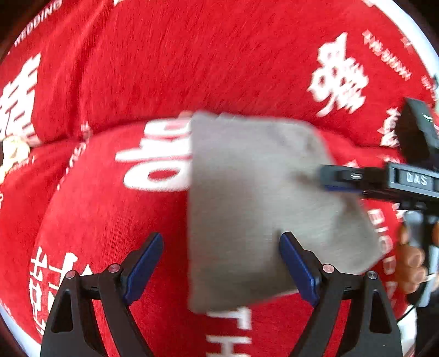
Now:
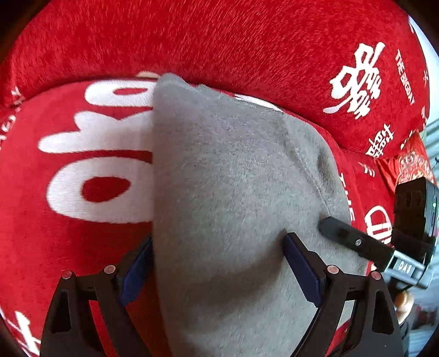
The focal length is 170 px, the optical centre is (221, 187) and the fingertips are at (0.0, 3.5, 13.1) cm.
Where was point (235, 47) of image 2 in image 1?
[232, 85]
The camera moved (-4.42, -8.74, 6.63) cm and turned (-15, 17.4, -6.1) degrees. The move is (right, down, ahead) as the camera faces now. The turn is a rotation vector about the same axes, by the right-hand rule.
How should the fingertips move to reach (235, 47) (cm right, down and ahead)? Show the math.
Same point in image 1: (232, 85)
Lens distortion: large, but it mostly cancels out here
With the camera's turn undone = (232, 85) rotated by (15, -17.4, 6.1) degrees = (192, 7)
Parallax in x = 192 − 235 = -43 px
Pixels from centre = 192 − 221 = -29 px
Depth = (focal length × move right − pixels from centre × move ahead) / parallax = (170 × (-4.42) − (-29) × 6.63) / (-43) = (-751.4 − (-192.27)) / (-43) = -559.13 / (-43) = 13.0 cm
Right of the camera ≈ 1.5 cm
Down from the camera ≈ -14.5 cm
Offset = (right, down, depth) − fingertips = (1.5, -14.5, 13.0) − (0.0, 3.5, 13.1) = (1.5, -18.0, -0.1) cm
If I closed now, would that point be between the fingertips? no
